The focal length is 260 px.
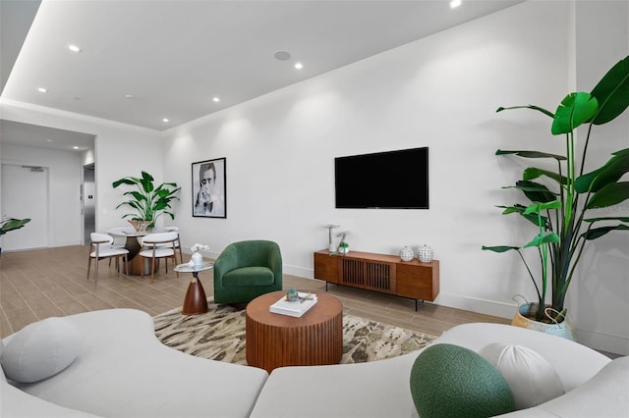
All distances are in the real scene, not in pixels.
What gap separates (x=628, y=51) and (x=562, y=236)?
162cm

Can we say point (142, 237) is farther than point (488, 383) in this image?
Yes

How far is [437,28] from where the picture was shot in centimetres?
310

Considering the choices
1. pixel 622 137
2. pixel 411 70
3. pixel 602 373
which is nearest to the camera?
pixel 602 373

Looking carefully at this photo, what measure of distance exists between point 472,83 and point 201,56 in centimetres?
351

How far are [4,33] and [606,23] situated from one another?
231 inches

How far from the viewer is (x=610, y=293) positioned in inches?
86.0

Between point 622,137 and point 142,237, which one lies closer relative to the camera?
point 622,137

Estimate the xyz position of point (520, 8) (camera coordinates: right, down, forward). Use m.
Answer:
(2.13, -2.08, 2.71)

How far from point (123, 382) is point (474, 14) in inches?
167

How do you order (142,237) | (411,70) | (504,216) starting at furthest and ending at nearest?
(142,237)
(411,70)
(504,216)

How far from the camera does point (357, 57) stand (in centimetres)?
368

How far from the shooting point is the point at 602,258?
7.30ft

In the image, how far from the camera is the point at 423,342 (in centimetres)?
234

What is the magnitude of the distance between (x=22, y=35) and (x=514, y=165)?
555cm

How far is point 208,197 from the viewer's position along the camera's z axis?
19.7 ft

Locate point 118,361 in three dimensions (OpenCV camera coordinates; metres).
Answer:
(-0.97, 0.75, 1.29)

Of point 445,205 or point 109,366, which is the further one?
point 445,205

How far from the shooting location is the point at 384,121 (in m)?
3.59

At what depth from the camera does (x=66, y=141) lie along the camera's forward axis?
6.75m

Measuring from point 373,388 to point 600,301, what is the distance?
2464 millimetres

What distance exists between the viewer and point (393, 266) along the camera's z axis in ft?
10.4

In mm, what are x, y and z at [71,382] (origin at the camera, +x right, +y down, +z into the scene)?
(-1061, 757, 1141)
